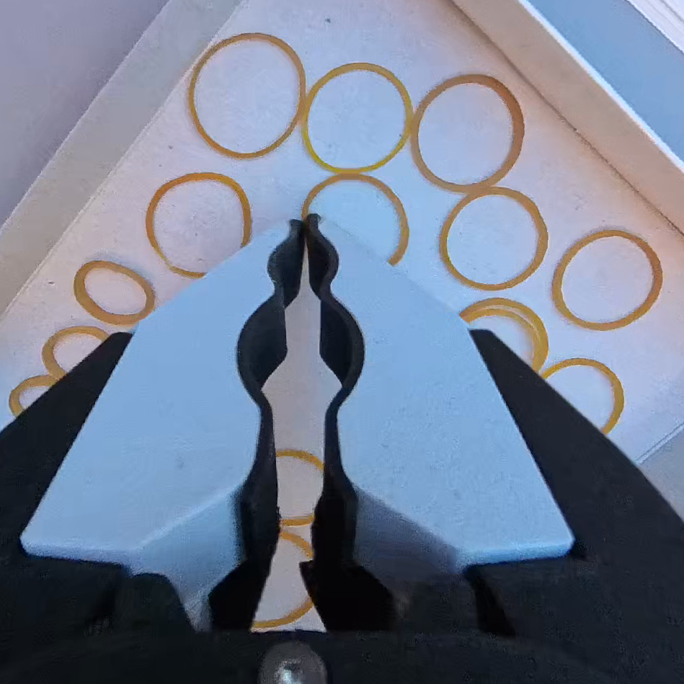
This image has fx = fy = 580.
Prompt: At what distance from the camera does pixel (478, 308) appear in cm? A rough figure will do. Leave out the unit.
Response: 16

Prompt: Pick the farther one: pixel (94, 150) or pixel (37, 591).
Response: pixel (94, 150)

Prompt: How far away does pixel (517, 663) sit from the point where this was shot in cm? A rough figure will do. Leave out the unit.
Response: 6

